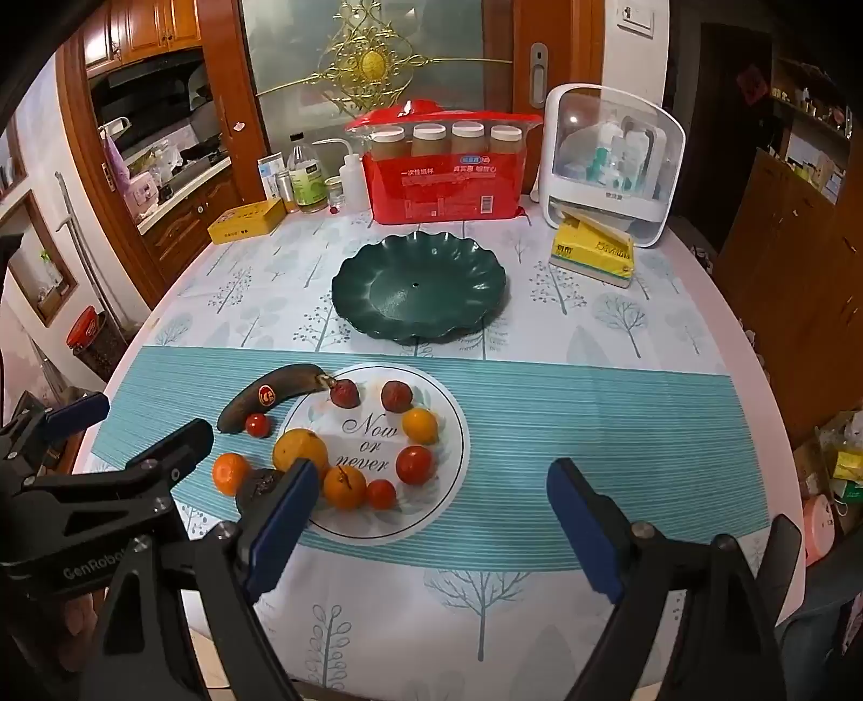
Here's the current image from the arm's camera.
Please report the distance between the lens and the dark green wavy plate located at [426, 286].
45.3 cm
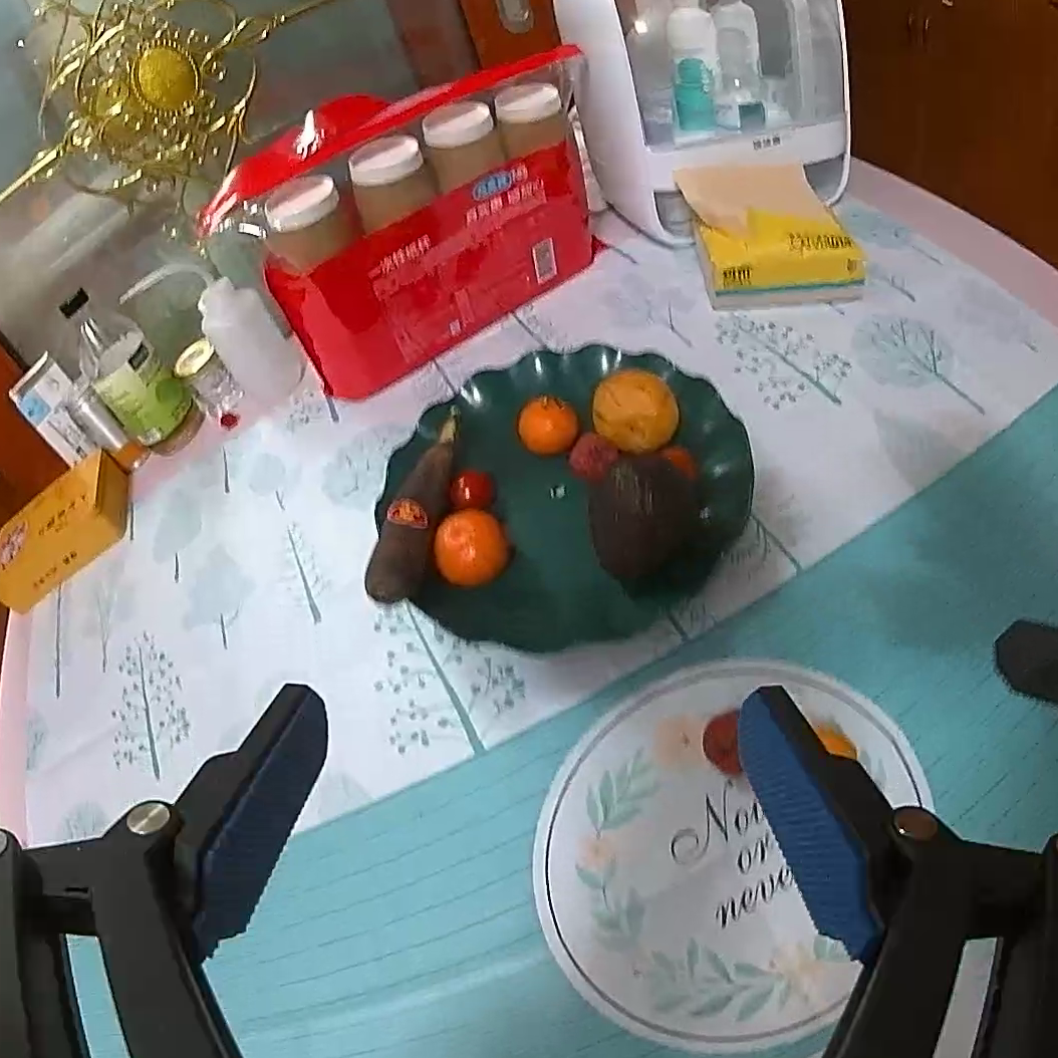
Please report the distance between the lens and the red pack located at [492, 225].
45.2 cm
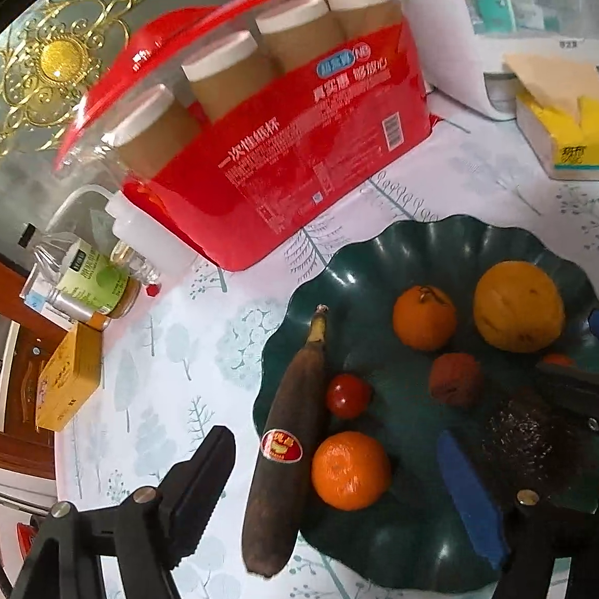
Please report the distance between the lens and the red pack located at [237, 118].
16.9 cm
